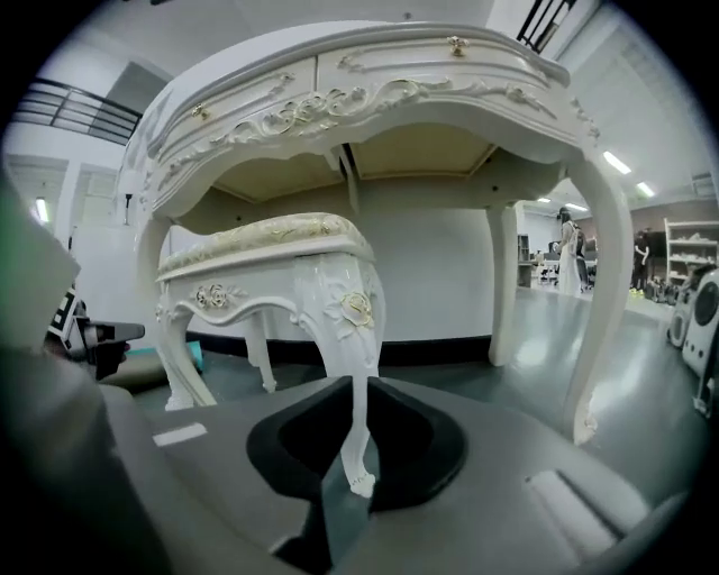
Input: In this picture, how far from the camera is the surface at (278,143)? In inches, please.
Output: Roughly 5.9 in.
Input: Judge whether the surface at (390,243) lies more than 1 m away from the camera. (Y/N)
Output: N.
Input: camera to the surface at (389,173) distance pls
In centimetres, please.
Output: 40.7 cm from the camera.
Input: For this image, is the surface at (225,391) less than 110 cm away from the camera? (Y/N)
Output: Y.
